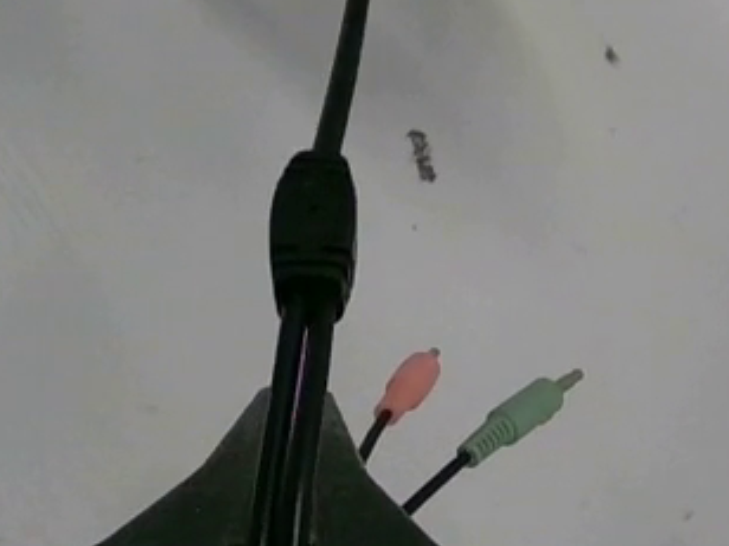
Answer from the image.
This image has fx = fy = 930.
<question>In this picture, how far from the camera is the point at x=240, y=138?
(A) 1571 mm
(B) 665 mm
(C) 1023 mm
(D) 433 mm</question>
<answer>(D)</answer>
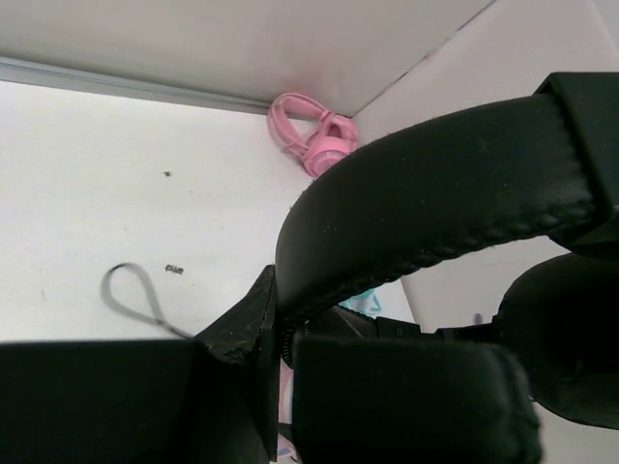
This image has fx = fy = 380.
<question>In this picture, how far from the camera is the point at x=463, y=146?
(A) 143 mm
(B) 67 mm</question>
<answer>(B)</answer>
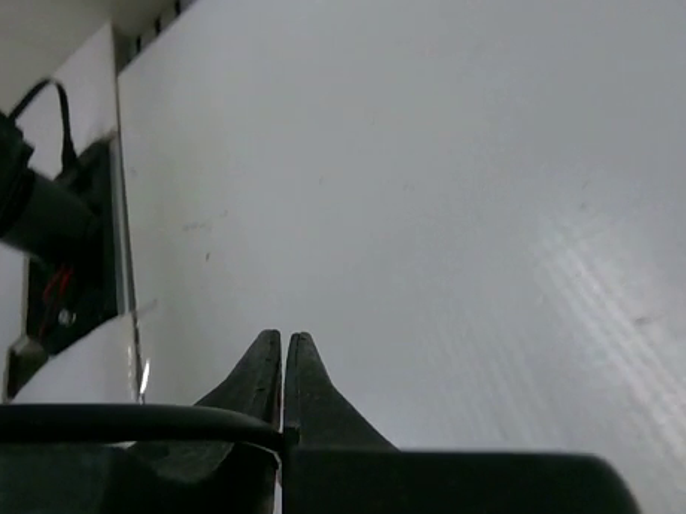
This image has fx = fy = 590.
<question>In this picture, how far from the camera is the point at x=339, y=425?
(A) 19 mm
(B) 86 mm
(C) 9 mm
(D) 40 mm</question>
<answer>(B)</answer>
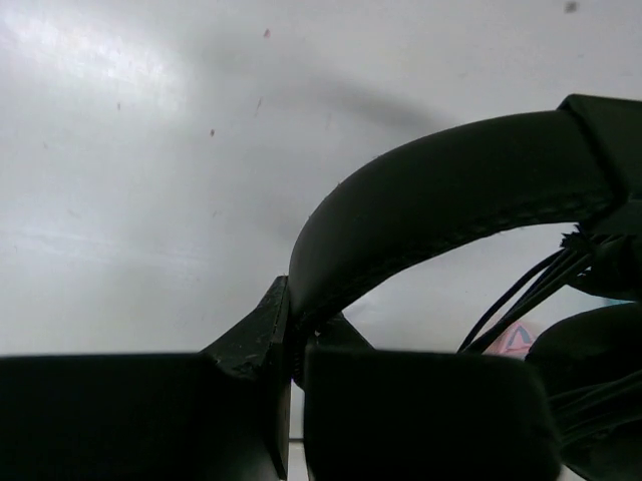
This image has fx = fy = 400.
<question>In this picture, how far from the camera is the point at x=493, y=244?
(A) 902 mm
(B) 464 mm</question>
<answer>(B)</answer>
